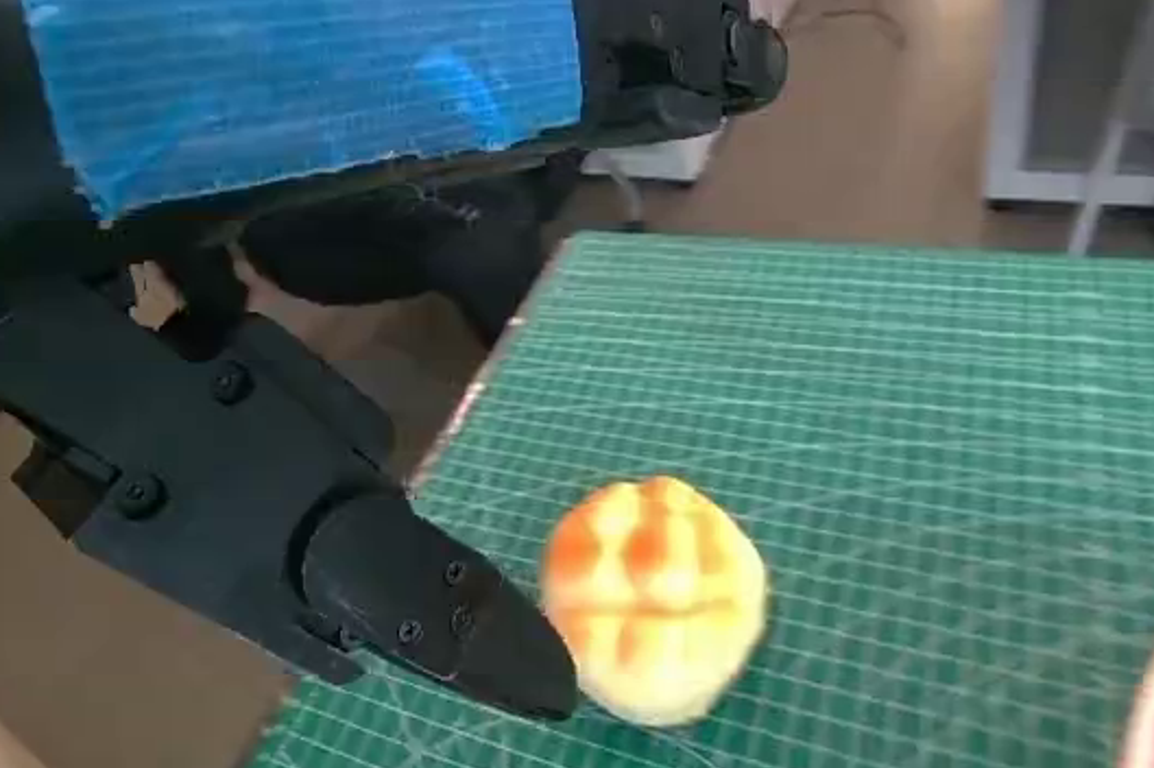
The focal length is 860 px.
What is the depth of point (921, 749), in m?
0.252
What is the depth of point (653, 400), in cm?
38.8
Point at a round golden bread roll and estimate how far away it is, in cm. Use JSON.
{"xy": [655, 596], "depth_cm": 26.3}
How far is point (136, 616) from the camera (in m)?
1.304
